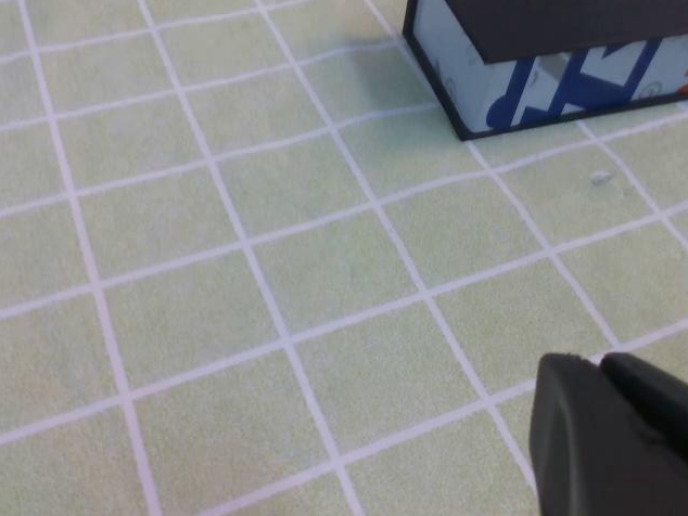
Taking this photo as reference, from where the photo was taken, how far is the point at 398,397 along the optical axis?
0.634 ft

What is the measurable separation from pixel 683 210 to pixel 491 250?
7.7 centimetres

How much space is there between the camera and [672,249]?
233 mm

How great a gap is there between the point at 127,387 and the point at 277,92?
0.13m

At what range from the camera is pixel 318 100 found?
0.867 ft

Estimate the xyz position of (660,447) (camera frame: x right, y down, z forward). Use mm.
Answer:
(39, 23, 81)

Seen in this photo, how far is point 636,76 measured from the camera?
262mm

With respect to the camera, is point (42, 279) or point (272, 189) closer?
point (42, 279)

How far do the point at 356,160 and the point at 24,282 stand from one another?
12.1 cm

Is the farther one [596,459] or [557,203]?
[557,203]

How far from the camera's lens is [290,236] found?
22.4 centimetres

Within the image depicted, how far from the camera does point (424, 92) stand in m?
0.27

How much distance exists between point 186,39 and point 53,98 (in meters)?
0.06

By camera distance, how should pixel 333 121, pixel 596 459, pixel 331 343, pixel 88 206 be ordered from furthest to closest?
pixel 333 121
pixel 88 206
pixel 331 343
pixel 596 459

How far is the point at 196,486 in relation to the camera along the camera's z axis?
175 millimetres

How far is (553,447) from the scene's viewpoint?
101mm

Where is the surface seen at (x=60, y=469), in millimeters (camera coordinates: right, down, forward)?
(-76, 57, 175)

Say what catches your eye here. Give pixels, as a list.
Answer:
- glasses case (540, 62)
